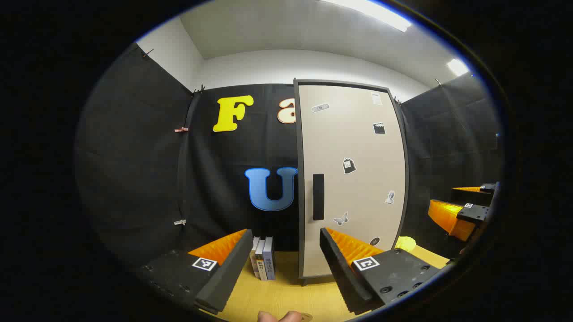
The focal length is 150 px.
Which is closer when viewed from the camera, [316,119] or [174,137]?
[316,119]

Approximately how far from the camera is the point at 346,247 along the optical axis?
9.4cm

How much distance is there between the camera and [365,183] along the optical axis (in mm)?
370

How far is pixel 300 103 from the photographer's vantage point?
429mm

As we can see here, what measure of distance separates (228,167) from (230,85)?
777 mm

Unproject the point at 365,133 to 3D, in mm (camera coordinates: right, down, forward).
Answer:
(249, -100, 387)

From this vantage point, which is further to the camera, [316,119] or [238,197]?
[238,197]

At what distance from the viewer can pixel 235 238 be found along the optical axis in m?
0.122

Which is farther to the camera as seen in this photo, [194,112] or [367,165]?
[194,112]

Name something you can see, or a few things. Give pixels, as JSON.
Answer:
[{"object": "wooden table", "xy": [286, 294]}]

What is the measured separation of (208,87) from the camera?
949 millimetres

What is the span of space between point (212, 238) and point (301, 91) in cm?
113.2

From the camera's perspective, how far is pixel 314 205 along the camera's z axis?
356mm

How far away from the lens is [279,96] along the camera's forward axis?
3.155ft

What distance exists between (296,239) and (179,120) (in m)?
1.234

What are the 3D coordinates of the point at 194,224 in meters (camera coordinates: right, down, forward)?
(-0.650, 0.504, 0.771)

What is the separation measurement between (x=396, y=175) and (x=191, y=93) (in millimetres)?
1427

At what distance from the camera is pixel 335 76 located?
1007 millimetres
